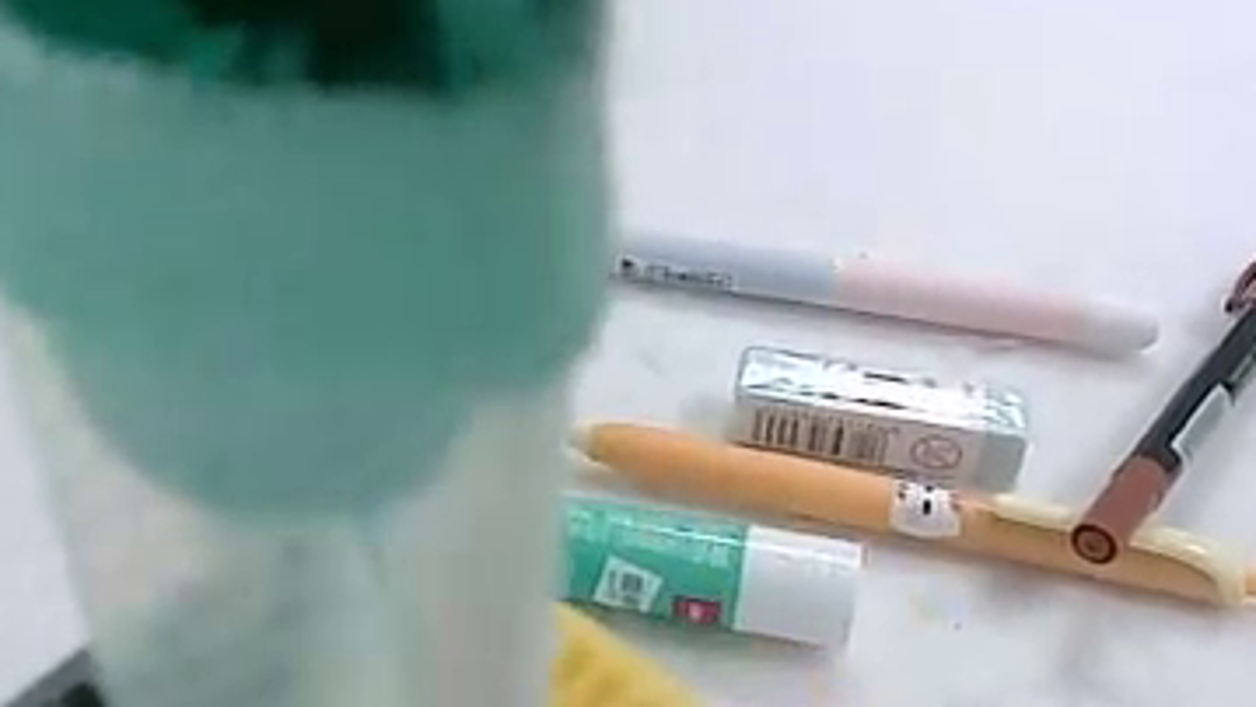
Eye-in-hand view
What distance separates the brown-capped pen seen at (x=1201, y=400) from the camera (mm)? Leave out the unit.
328

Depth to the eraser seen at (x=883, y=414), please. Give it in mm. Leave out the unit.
328

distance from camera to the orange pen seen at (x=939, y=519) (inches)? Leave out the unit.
12.5

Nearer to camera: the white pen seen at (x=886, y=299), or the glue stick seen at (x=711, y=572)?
glue stick

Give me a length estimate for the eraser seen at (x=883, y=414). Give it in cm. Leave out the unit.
6.0

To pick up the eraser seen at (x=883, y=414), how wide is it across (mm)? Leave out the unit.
21

